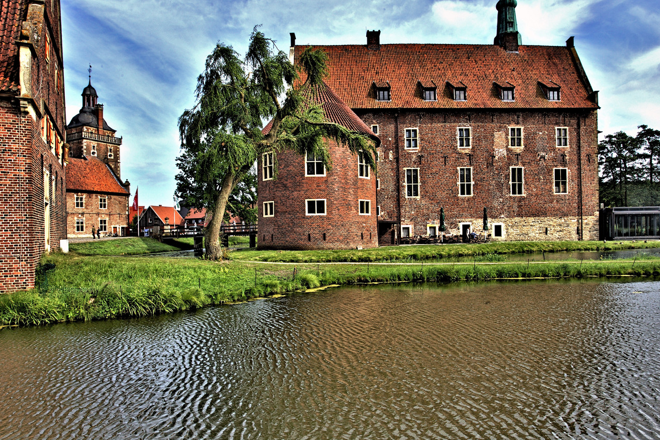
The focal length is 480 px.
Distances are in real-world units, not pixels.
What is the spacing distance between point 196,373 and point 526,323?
6571 millimetres

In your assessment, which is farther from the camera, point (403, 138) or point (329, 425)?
point (403, 138)

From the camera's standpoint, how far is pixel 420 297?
1329 cm

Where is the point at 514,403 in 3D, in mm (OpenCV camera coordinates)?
(2161, 2153, 5585)

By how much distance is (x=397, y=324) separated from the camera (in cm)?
979

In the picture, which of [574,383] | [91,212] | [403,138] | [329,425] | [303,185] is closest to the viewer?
[329,425]

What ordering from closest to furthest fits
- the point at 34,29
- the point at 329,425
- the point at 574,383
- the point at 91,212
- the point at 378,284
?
the point at 329,425
the point at 574,383
the point at 34,29
the point at 378,284
the point at 91,212

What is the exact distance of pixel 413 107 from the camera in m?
36.1

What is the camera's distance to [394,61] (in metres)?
39.1

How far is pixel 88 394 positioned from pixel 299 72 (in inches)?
711

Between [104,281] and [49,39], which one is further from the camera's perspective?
[49,39]

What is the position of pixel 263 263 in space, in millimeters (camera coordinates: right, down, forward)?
(-2743, 1811, 19768)

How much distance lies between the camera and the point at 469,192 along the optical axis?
121ft

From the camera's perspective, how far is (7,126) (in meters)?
11.7

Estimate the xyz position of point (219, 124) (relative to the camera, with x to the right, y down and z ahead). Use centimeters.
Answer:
(-466, -400, 2037)

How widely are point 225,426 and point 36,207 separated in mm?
10034

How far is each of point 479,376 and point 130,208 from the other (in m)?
64.9

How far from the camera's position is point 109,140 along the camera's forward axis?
240 ft

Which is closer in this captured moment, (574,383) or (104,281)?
(574,383)

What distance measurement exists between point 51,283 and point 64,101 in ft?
43.2

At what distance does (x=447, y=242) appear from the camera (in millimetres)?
33653

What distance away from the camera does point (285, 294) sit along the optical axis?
14.1 metres

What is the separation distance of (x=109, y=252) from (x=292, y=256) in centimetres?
1301
